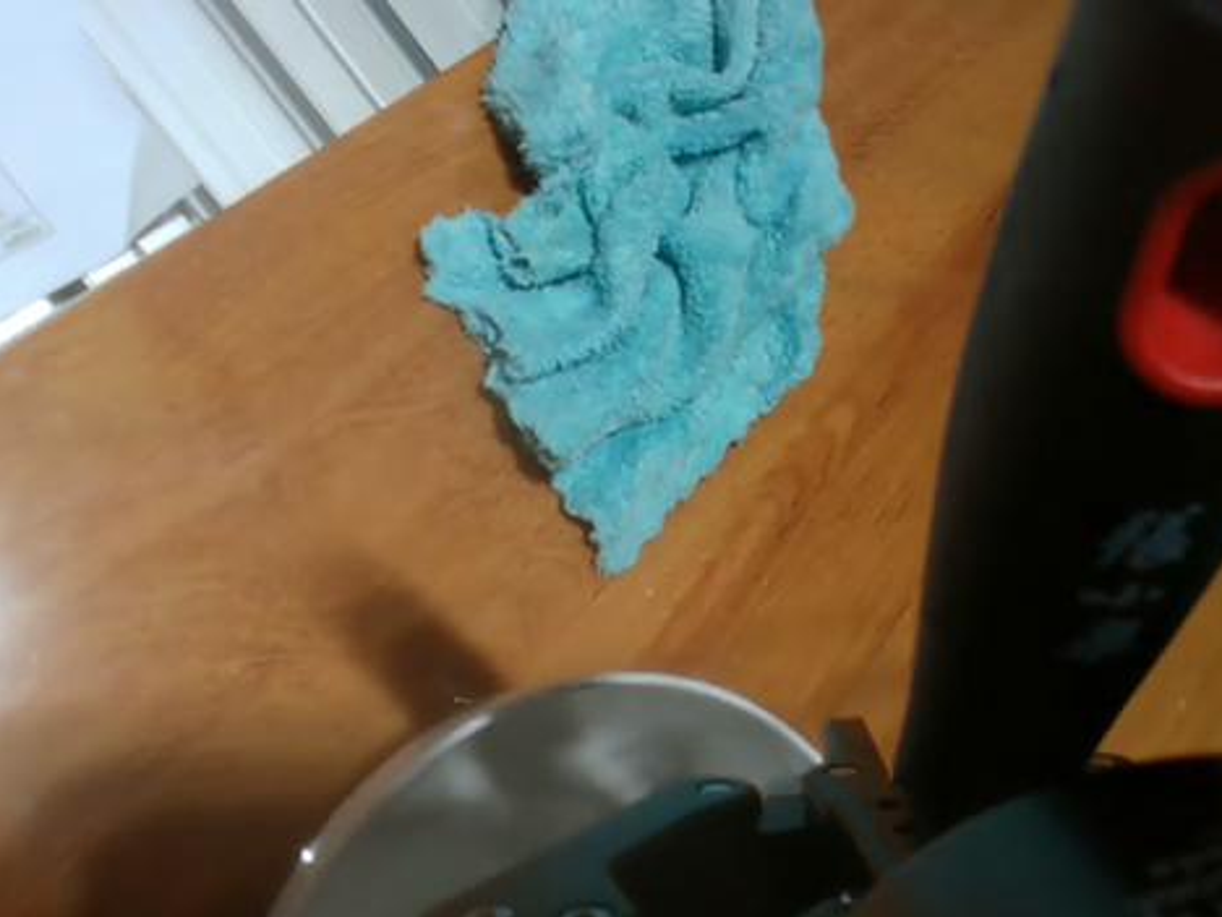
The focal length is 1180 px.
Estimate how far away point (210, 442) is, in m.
0.341
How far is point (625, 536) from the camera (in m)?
0.398
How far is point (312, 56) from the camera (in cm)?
37.9
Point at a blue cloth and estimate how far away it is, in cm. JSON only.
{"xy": [633, 296], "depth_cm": 38.8}
